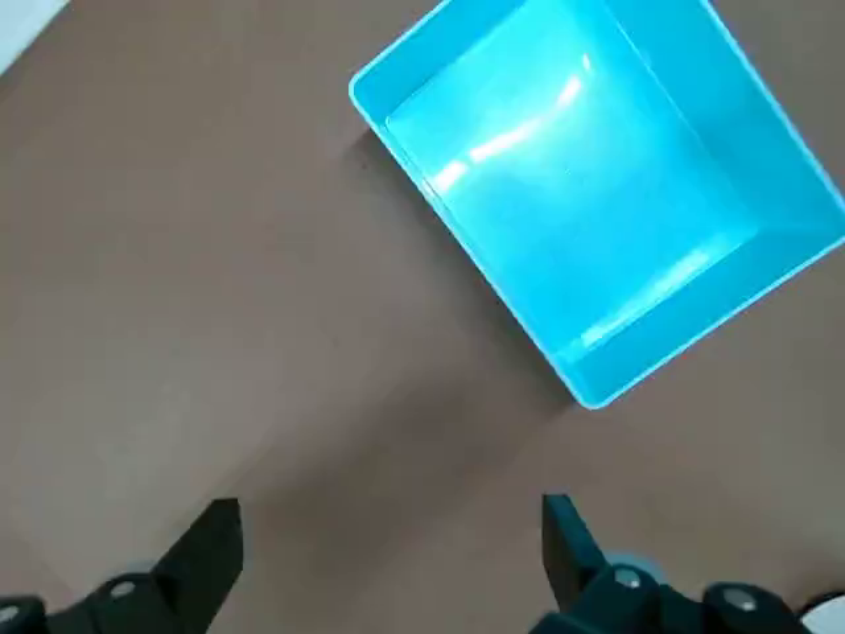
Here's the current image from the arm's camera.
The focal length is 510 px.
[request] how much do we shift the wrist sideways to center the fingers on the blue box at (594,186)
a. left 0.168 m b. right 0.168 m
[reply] b. right 0.168 m
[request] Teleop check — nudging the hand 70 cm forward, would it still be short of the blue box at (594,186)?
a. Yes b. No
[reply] b. No
